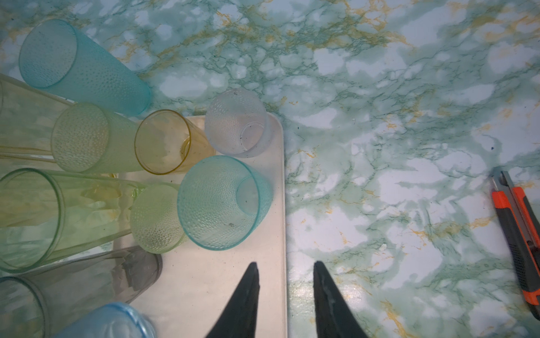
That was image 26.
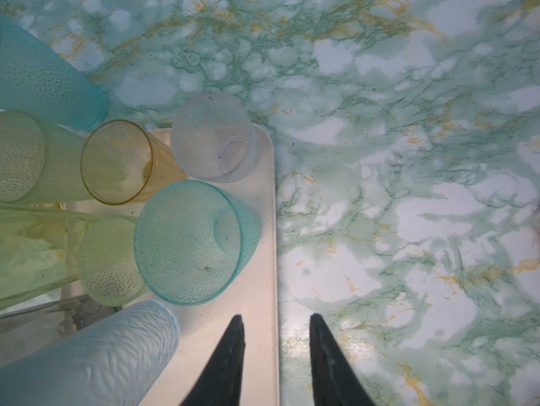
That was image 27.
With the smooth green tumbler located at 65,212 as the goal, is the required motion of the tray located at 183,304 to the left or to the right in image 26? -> left
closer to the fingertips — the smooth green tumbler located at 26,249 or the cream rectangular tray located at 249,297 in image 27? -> the cream rectangular tray
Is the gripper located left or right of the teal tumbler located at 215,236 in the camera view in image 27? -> right
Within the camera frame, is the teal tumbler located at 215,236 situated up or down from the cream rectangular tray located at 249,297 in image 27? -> up
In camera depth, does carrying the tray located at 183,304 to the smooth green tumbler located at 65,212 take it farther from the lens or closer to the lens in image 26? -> closer
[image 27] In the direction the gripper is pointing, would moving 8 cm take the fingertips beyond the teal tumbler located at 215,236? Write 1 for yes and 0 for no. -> 0
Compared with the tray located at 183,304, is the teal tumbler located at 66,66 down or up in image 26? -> up
